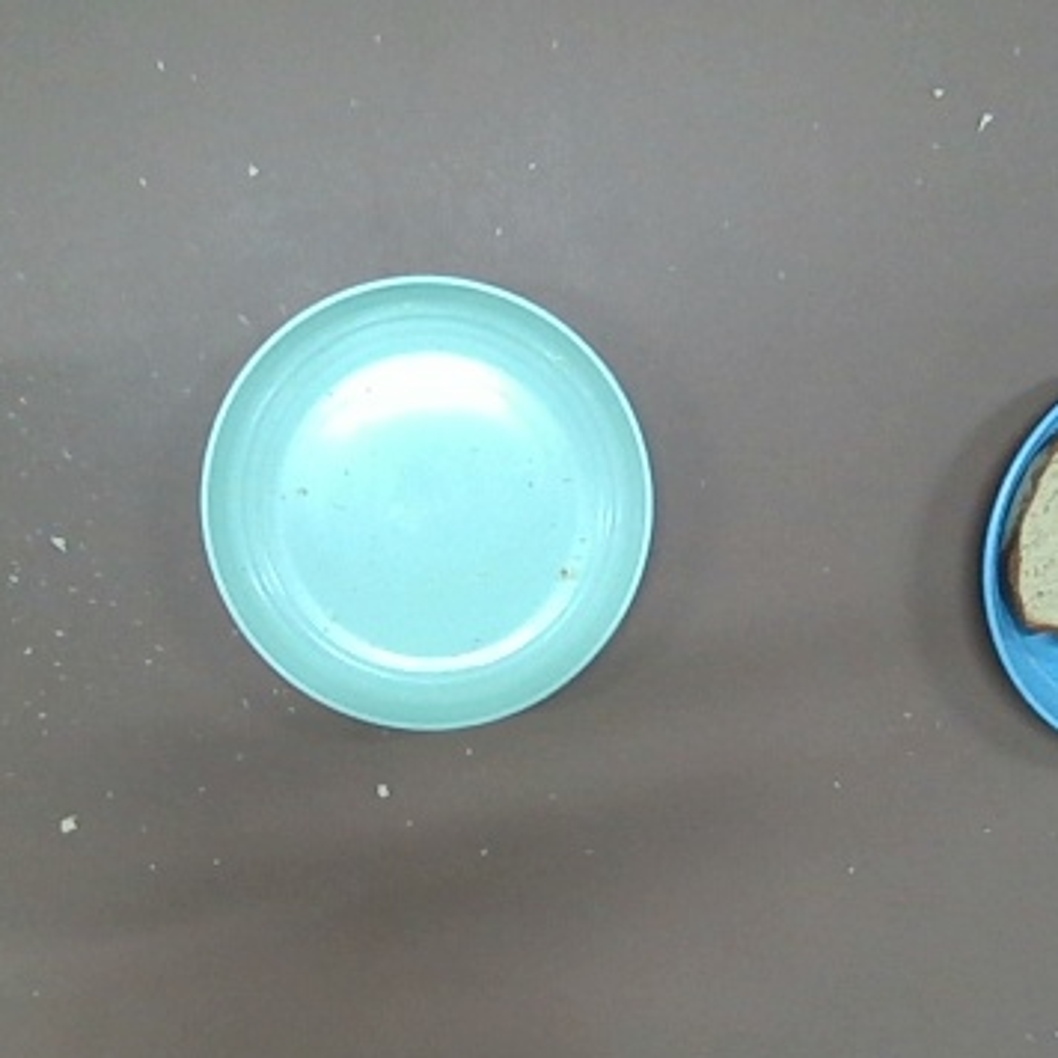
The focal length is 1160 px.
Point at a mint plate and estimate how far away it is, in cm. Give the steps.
Location: (429, 503)
Endpoints: (200, 505), (655, 505)
Size in the image = 655 - 200 = 455 px
True size: about 20.1 cm
Distance = focal length * true size / size in the image = 1160 * 20.1 / 455 = 51.2 cm
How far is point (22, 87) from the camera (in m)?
0.485
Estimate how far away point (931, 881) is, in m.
0.580
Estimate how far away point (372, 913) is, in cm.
56.6
